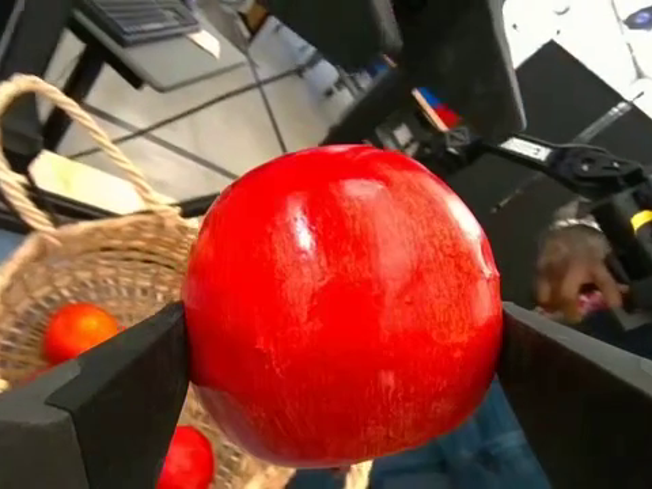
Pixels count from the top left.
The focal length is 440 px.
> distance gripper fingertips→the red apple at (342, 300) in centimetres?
About 2.7 cm.
